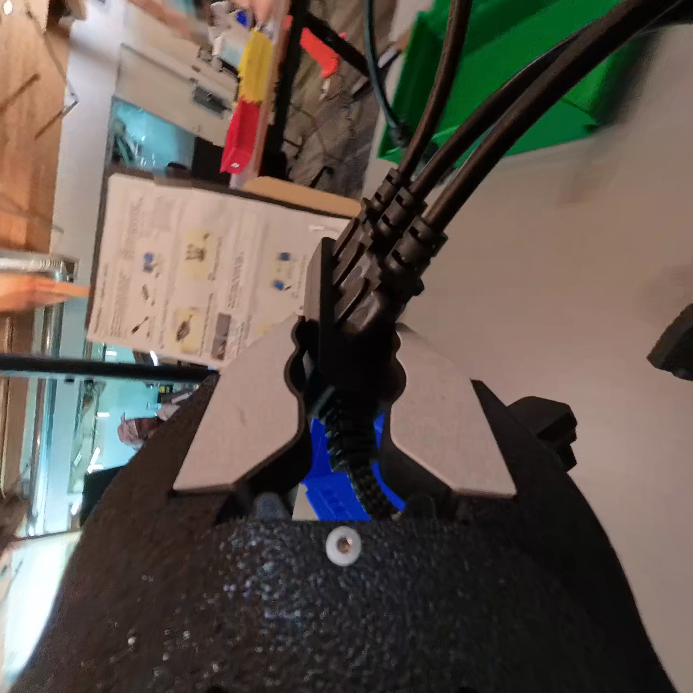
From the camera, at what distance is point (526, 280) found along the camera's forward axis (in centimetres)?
35.9

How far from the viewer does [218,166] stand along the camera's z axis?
2.52 metres

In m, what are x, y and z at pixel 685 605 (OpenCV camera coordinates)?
(0.263, 0.201, 0.225)

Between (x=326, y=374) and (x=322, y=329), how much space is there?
0.02m

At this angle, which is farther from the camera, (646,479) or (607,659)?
(646,479)

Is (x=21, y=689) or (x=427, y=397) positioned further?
(x=427, y=397)

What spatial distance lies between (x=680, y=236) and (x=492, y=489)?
34.7 cm

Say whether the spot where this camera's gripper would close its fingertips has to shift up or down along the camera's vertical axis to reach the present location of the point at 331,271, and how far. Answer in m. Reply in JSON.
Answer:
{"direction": "up", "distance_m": 0.024}

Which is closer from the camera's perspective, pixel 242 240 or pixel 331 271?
pixel 331 271

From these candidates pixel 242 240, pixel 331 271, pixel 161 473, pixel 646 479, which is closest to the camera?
pixel 161 473

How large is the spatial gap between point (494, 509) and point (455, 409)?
27mm

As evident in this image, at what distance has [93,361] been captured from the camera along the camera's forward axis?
0.70m

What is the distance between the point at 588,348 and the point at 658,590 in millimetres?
206

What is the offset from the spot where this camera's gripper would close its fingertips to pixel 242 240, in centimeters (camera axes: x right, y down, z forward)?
(-17.5, -16.8, 34.7)

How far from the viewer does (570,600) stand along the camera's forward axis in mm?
44

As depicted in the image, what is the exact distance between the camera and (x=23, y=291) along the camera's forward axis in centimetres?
446.9

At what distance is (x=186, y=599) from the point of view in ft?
0.14

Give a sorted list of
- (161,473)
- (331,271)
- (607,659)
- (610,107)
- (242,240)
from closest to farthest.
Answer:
1. (607,659)
2. (161,473)
3. (331,271)
4. (610,107)
5. (242,240)

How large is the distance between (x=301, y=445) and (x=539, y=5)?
624 mm

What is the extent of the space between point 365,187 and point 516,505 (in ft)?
2.51

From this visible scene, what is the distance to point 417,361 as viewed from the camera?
0.10 meters

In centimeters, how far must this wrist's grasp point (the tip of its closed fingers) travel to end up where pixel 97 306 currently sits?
57.1

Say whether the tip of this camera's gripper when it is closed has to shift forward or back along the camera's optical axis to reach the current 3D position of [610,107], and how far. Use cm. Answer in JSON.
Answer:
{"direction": "forward", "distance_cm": 16.5}

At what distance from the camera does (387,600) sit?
4.3 centimetres

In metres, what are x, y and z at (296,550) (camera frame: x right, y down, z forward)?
(-0.008, 0.034, 0.049)

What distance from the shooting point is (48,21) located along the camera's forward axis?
4.72 m

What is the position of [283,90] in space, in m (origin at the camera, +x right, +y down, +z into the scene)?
(-0.347, -1.411, 1.600)
